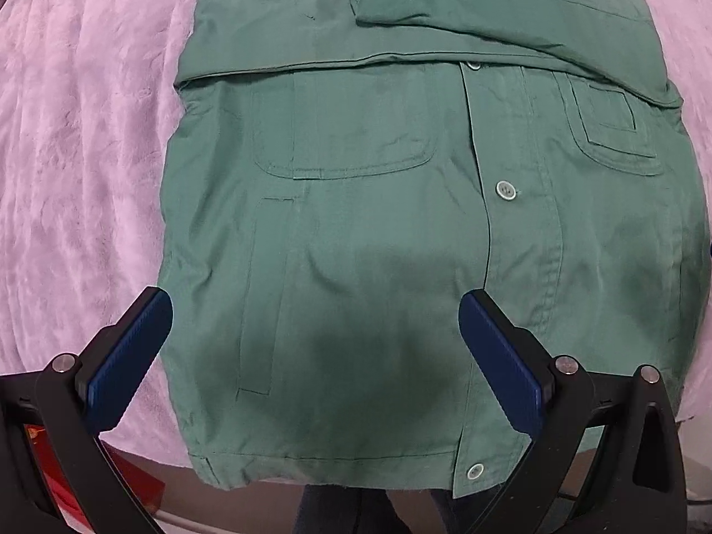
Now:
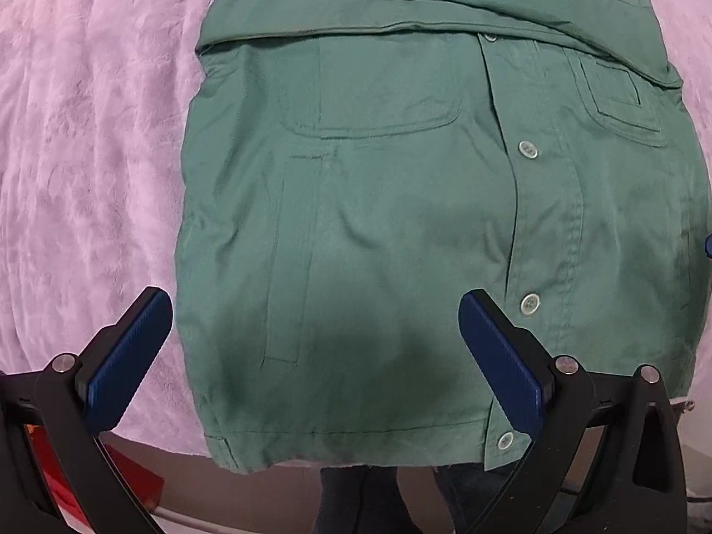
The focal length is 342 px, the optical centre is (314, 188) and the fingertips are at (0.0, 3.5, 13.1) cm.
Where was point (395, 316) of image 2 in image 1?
[363, 356]
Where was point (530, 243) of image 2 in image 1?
[502, 288]
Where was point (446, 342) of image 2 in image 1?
[415, 380]
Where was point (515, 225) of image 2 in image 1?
[487, 271]
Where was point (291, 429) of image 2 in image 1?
[265, 453]
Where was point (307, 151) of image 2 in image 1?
[279, 192]
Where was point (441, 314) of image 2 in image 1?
[409, 355]
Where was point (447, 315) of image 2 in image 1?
[415, 357]
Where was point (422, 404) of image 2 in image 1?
[391, 436]
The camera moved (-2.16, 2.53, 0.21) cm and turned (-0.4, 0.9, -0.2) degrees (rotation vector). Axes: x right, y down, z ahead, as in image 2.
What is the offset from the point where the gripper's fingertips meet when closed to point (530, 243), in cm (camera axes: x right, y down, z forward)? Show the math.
In image 1: (502, 288)
Lens distortion: too large to triangulate
Depth: about 17.9 cm
Right of the camera: about 13.4 cm
Down from the camera: about 3.4 cm
From the fingertips = (right, down, depth) - fingertips = (13.4, 3.4, 17.9) - (0.0, 3.5, 13.1) = (13.4, -0.1, 4.8) cm
Between the fingers? no
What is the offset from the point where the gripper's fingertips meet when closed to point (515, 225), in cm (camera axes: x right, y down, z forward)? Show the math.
In image 1: (487, 271)
Lens distortion: too large to triangulate
Depth: about 18.2 cm
Right of the camera: about 12.3 cm
Down from the camera: about 2.3 cm
From the fingertips = (right, down, depth) - fingertips = (12.3, 2.3, 18.2) - (0.0, 3.5, 13.1) = (12.3, -1.2, 5.1) cm
Between the fingers? no
